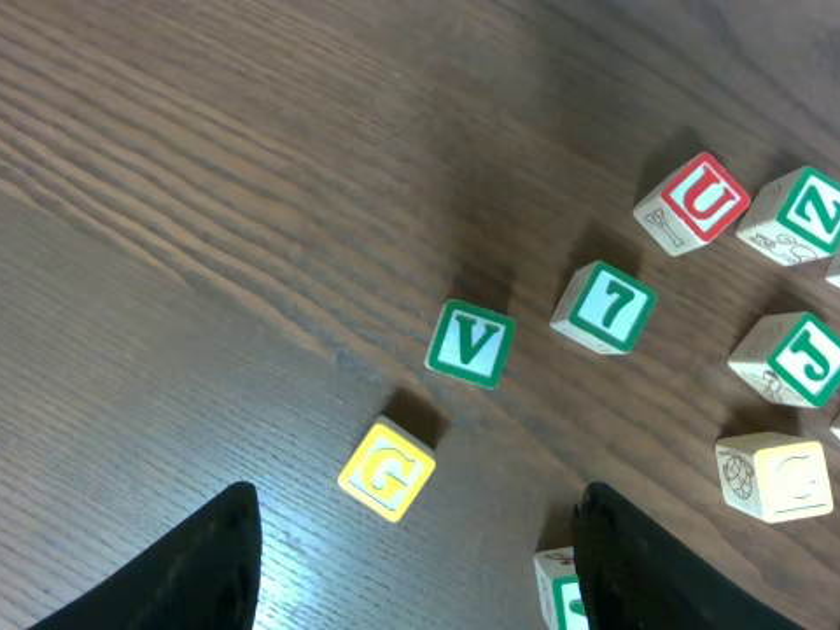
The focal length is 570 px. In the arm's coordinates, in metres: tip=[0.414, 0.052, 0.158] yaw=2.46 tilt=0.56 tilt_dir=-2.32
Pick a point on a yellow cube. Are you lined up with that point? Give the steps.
Yellow cube: at (392, 464)
Spot straight below the gripper: (395, 433)
Gap right in the picture ~ -0.001 m
Gap up in the picture ~ -0.012 m
Picture right, in the arm's axes = (cos(yaw), sin(yaw)) = (cos(2.46), sin(2.46)) = (-0.777, 0.630)
Picture up, in the arm's axes = (-sin(yaw), cos(yaw)) = (-0.630, -0.777)
Move = gap right * picture right + gap up * picture up = -0.001 * (-0.777, 0.630) + (-0.012) * (-0.630, -0.777) = (0.008, 0.009) m
New position = tip + move = (0.414, 0.052) + (0.008, 0.009) = (0.422, 0.061) m
Distance to move = sqrt(0.008**2 + 0.009**2) = 0.012 m
Lined up (within 0.02 m)? 0.012 < 0.02, so yes
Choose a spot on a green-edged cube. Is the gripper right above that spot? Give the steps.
Green-edged cube: at (473, 335)
Spot straight below the gripper: (395, 433)
Gap right in the picture ~ 0.031 m
Gap up in the picture ~ 0.041 m
Picture right, in the arm's axes = (cos(yaw), sin(yaw)) = (cos(2.46), sin(2.46)) = (-0.777, 0.630)
Picture up, in the arm's axes = (-sin(yaw), cos(yaw)) = (-0.630, -0.777)
Move = gap right * picture right + gap up * picture up = 0.031 * (-0.777, 0.630) + 0.041 * (-0.630, -0.777) = (-0.050, -0.012) m
New position = tip + move = (0.414, 0.052) + (-0.050, -0.012) = (0.364, 0.040) m
Distance to move = sqrt((-0.050)**2 + (-0.012)**2) = 0.051 m
Lined up (within 0.02 m)? 0.051 >= 0.02, so no
